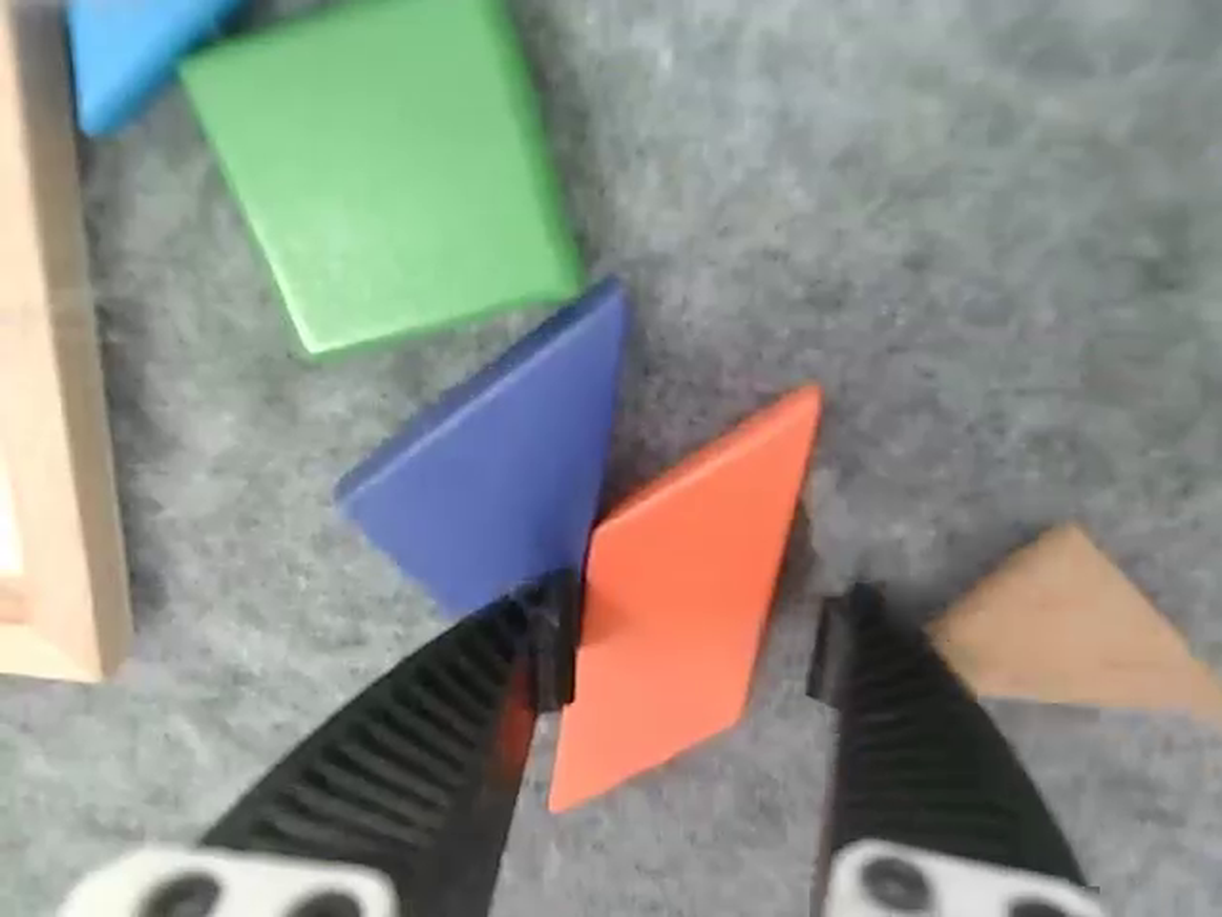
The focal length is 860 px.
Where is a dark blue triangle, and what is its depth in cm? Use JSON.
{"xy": [501, 461], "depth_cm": 11.3}
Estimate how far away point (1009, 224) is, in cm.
10.0
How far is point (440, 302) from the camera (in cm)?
10.4
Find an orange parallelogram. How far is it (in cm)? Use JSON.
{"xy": [678, 575], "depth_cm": 11.8}
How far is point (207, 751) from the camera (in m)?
0.141
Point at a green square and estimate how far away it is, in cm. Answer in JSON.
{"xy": [392, 172], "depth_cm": 9.8}
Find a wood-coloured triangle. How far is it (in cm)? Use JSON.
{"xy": [1060, 633], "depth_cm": 12.1}
